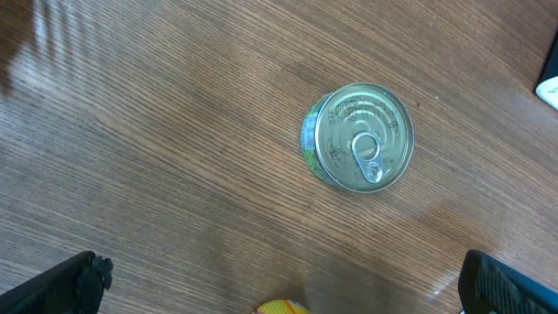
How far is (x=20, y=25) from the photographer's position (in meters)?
0.217

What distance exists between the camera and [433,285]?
11.68 inches

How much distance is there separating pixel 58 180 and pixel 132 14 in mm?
117

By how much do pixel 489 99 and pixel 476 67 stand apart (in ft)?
0.101

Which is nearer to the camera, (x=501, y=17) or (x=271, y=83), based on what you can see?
(x=271, y=83)

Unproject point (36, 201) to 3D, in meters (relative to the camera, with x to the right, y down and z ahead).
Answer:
(-0.149, 0.027, 0.220)

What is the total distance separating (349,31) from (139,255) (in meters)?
0.223

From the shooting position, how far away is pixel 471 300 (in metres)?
0.090

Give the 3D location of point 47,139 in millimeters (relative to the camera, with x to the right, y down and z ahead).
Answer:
(-144, -11, 222)

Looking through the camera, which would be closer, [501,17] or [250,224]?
[250,224]

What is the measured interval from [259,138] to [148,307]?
0.135 m

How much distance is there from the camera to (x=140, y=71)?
0.774 ft

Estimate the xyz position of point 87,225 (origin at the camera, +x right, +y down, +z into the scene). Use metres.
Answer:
(-0.122, 0.043, 0.228)

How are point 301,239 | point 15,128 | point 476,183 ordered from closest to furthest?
point 15,128, point 301,239, point 476,183

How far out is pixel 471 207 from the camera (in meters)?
0.307

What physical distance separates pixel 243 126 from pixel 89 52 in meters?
0.110

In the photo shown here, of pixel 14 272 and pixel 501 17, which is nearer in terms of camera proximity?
pixel 14 272

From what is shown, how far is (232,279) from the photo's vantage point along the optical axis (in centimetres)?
25.3

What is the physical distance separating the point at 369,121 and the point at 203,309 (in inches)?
6.77

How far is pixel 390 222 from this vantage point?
285 millimetres

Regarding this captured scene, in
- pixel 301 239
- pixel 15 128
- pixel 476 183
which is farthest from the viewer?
pixel 476 183

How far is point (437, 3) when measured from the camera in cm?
29.7

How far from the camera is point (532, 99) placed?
1.066 feet
